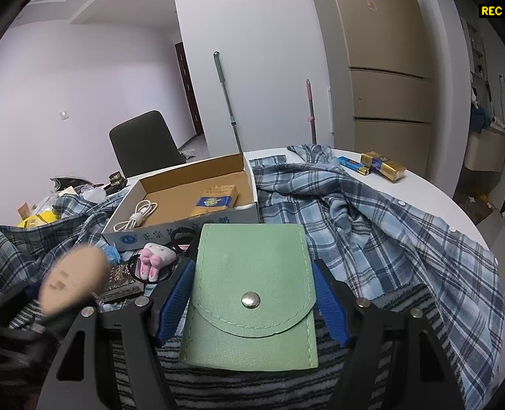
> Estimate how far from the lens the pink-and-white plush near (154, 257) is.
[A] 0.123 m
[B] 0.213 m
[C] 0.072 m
B
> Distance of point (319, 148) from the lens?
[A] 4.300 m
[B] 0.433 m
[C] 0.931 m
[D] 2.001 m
B
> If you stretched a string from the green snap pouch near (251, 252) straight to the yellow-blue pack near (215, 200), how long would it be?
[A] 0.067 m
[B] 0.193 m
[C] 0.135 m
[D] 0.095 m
B
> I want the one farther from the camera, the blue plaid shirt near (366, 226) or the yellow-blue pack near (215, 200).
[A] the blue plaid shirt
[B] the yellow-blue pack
B
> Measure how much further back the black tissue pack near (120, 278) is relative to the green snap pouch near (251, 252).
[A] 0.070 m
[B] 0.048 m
A
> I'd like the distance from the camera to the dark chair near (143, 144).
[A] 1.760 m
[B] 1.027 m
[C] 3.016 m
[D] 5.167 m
B
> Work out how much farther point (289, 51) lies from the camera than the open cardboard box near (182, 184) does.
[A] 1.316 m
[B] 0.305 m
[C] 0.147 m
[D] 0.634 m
D
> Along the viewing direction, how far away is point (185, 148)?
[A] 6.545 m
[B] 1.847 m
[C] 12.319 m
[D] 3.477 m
D
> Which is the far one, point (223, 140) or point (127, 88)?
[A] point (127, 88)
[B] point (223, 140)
A
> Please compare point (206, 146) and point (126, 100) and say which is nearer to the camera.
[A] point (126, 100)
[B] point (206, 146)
A
